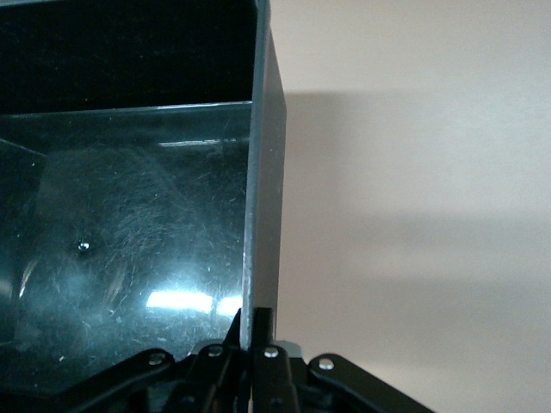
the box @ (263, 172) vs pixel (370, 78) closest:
the box @ (263, 172)
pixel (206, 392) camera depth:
3.6 inches
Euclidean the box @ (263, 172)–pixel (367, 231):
7.7 inches
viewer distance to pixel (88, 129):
11.6 inches
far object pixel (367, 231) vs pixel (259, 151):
pixel (367, 231)
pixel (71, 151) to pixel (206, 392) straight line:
11.2 inches
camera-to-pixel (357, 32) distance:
12.0 inches
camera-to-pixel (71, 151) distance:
11.7 inches
